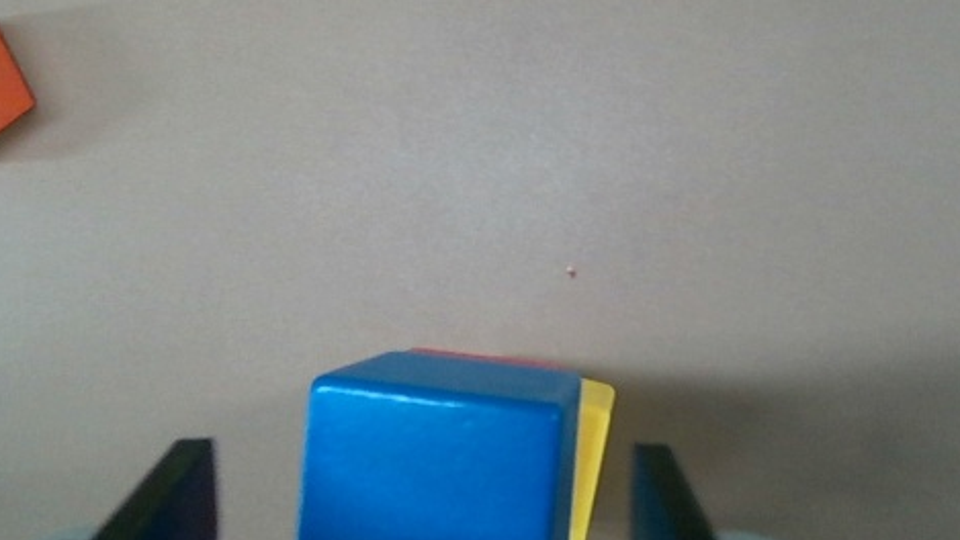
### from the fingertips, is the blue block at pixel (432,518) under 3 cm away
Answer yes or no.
Yes

